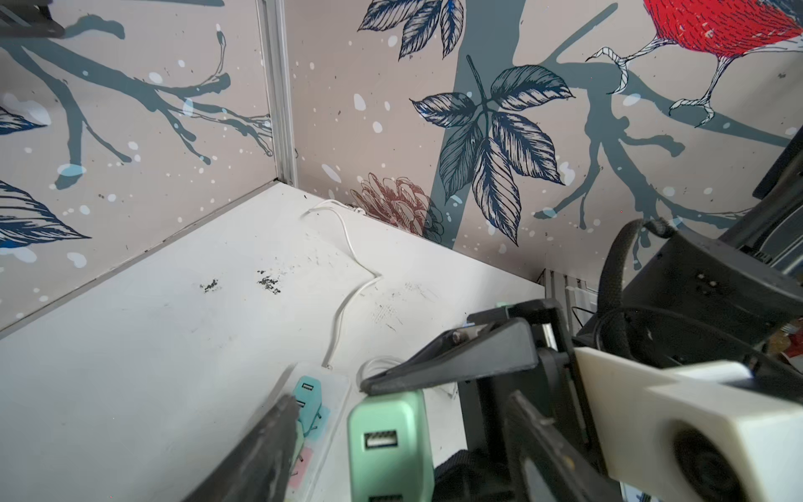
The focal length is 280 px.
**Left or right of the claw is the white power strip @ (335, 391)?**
left

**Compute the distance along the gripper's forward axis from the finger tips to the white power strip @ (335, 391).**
18.1 cm

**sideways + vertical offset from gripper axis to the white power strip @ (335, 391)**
left by 7.8 cm, down by 22.7 cm

